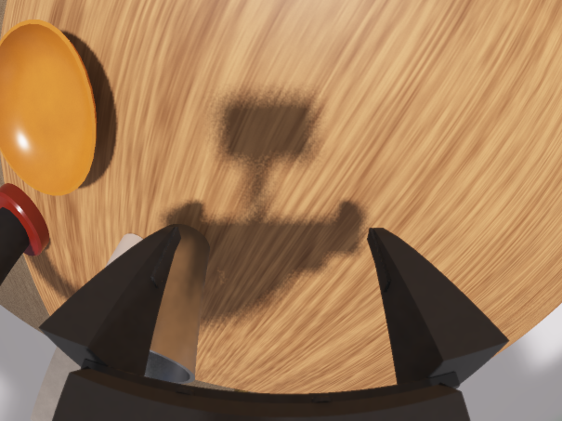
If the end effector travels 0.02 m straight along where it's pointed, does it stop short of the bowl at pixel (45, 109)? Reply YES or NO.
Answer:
YES
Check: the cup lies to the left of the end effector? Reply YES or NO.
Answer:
YES
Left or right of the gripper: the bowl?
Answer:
left
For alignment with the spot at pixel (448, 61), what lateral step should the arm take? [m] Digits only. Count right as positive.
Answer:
+0.110
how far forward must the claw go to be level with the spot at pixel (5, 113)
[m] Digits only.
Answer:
0.038
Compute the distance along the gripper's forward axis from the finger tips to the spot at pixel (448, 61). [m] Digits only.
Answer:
0.058
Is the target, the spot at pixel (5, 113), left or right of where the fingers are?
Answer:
left
